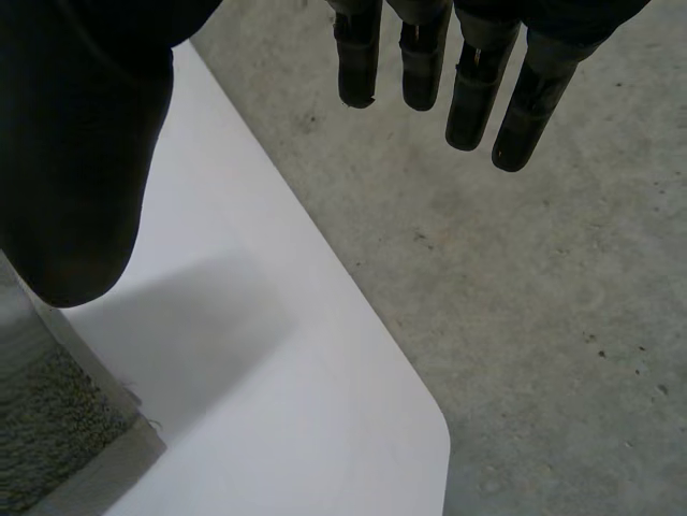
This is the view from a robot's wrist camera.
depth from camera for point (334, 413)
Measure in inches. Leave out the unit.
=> 14.5
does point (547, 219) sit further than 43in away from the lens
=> No.
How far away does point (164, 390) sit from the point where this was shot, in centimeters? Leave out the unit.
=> 24.9
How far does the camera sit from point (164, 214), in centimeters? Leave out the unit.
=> 33.6
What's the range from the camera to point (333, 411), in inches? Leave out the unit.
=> 14.5
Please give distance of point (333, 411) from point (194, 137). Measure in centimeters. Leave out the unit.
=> 30.6
